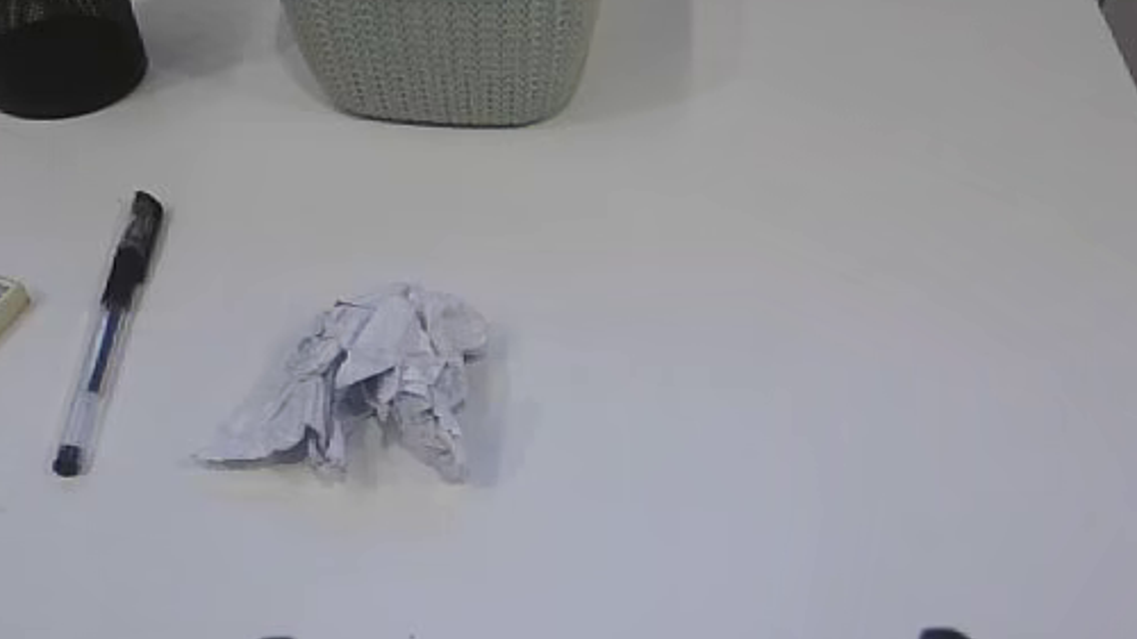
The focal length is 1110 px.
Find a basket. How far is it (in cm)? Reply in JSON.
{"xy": [442, 26], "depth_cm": 48.8}
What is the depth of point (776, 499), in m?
0.41
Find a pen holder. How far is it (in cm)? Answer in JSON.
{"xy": [39, 3], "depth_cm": 49.5}
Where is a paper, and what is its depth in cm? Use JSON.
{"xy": [383, 355], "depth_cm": 39.3}
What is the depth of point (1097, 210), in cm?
52.2
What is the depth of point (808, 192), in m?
0.52
